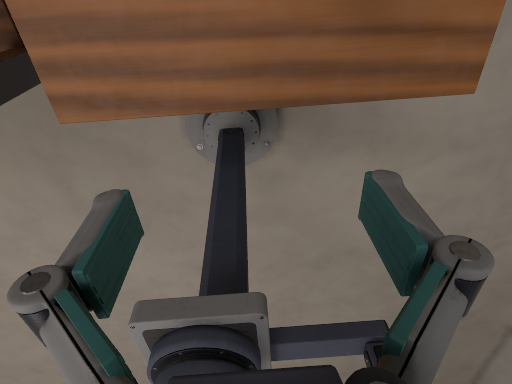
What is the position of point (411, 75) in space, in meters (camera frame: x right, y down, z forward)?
(0.222, -0.166, 0.449)

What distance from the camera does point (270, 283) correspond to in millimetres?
1834

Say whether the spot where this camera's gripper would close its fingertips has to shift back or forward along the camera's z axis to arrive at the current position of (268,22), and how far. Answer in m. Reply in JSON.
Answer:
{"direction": "forward", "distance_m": 0.266}

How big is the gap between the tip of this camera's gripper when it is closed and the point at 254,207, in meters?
1.374

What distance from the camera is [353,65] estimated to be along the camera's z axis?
43.7 cm

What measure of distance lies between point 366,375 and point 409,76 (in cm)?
47.7

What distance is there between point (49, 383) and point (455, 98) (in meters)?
3.197

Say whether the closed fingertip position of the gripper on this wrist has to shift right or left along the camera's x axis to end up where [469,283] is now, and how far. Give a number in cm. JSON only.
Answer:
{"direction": "right", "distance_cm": 6.1}

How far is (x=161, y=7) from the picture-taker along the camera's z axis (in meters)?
0.388

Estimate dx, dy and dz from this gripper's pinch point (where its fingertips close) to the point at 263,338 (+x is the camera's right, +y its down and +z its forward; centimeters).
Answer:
(1.2, 16.7, 23.2)

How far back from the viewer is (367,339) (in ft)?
1.378

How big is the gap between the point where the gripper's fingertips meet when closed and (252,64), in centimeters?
34.5

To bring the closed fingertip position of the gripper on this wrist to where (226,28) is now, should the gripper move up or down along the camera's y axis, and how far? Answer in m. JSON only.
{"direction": "up", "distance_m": 0.214}

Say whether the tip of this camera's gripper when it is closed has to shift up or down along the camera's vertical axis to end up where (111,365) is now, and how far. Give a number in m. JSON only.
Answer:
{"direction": "down", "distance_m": 0.035}

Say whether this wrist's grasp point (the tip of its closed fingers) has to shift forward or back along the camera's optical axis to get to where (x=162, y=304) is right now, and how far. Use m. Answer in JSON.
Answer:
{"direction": "forward", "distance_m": 0.221}

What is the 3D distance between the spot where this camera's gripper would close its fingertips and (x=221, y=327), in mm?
258

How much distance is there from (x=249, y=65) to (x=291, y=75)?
6.0cm

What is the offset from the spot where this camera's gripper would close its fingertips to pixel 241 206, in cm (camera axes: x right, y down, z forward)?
(-3.3, 3.1, 64.3)

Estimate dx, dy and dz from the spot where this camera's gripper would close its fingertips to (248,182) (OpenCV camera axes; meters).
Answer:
(-0.031, -0.047, 1.289)

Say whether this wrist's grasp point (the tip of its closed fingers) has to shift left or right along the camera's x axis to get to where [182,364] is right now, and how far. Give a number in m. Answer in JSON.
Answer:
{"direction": "left", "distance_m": 0.073}
